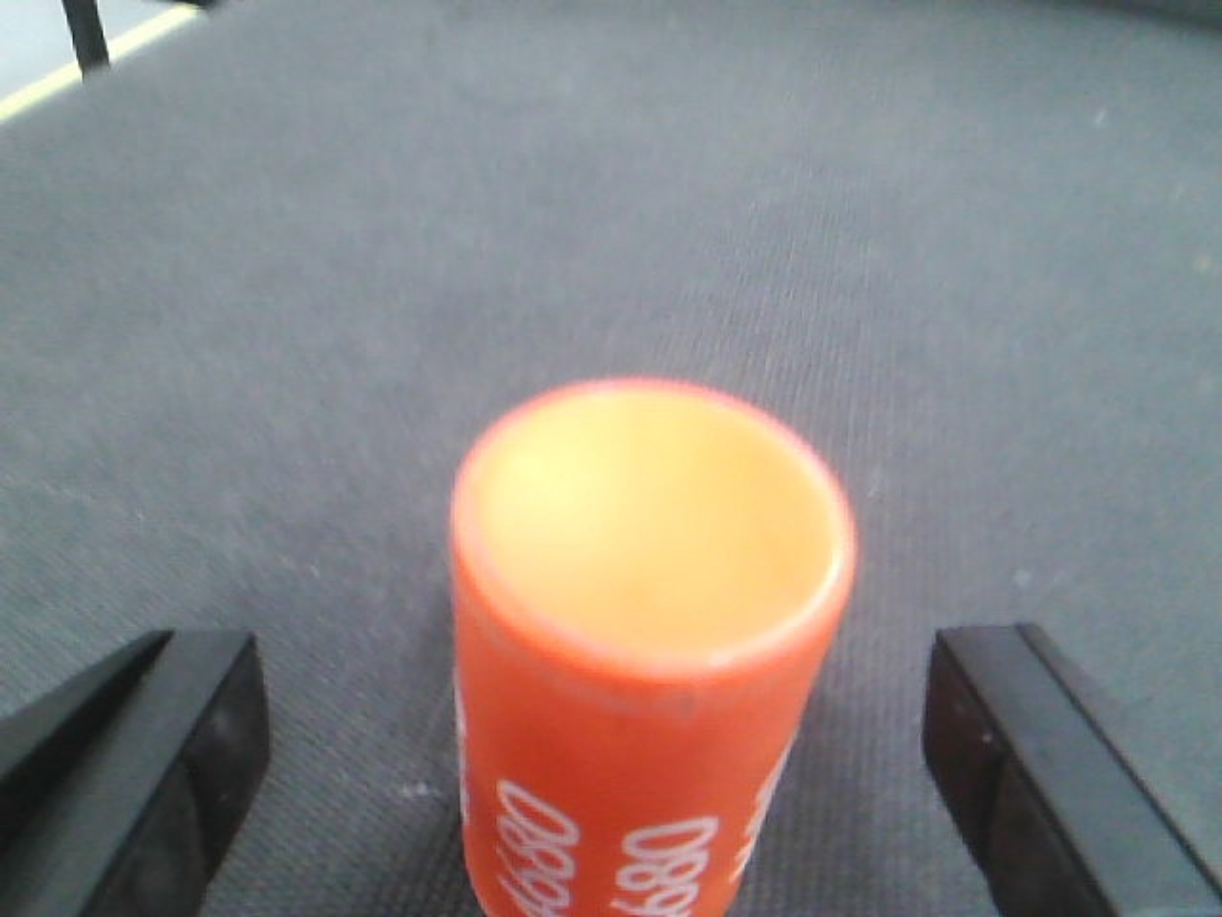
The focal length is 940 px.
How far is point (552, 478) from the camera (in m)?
0.10
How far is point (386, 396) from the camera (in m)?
0.21
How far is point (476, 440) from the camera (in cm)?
20.1
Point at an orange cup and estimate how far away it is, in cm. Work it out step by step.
Pixel: (655, 545)
Endpoints: (457, 648), (827, 648)
Size in the image = 827 - 457 = 370 px
Actual size ≈ 3.6 cm
Depth = focal length · actual size / size in the image = 940 · 3.6 / 370 = 9.1 cm
